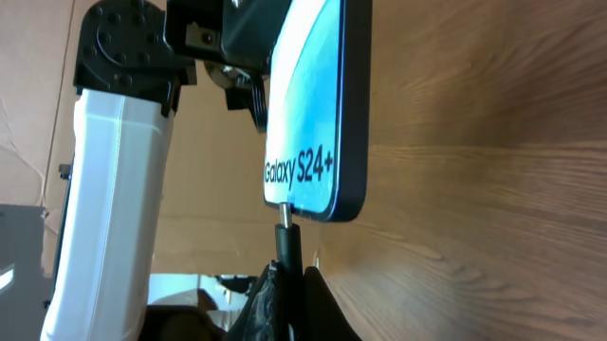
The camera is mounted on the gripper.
The charger at pixel (286, 245) — depth? 9.1 cm
Would the surface at (316, 88) be more than 4 cm from the camera in this shot? yes
Give me the range from the camera to the surface at (272, 266). 8.8 cm
